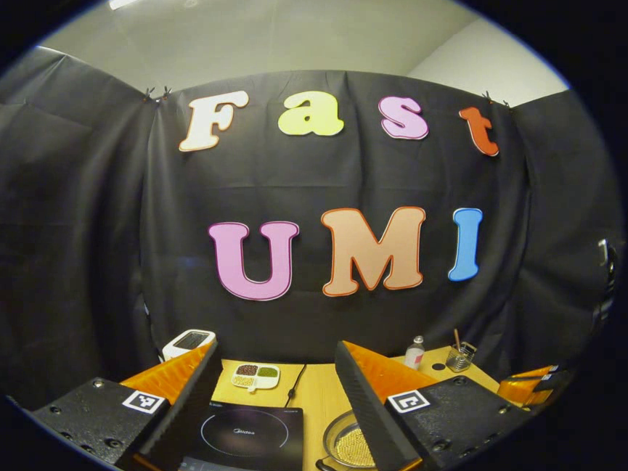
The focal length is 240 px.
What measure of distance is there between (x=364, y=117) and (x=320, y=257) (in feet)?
1.906

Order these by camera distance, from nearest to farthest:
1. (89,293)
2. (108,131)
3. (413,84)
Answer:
1. (89,293)
2. (108,131)
3. (413,84)

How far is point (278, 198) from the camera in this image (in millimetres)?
729

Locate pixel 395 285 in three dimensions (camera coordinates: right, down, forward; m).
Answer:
(0.274, 0.184, 0.723)

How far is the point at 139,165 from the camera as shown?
2.337 ft

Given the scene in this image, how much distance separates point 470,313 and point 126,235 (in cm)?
139.2

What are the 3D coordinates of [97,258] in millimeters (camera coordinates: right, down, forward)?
(-695, 83, 505)

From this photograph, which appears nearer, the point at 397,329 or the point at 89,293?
the point at 89,293

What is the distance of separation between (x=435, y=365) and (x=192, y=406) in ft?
3.009

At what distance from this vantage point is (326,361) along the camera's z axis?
0.751 meters

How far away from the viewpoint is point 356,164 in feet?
2.352

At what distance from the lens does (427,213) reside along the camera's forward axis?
0.718 meters

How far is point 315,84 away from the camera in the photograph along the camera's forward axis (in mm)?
737

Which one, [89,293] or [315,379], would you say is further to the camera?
[315,379]

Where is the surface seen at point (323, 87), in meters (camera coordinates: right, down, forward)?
(0.063, -0.654, 0.735)

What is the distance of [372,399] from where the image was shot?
0.075 metres

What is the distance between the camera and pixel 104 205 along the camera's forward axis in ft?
1.772

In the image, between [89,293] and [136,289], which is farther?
[136,289]

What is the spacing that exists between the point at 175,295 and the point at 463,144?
1312 millimetres

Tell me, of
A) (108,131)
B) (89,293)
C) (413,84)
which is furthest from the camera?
(413,84)

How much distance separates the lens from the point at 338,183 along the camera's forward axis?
722mm

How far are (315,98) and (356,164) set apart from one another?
13.43 inches

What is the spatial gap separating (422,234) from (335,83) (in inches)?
28.53
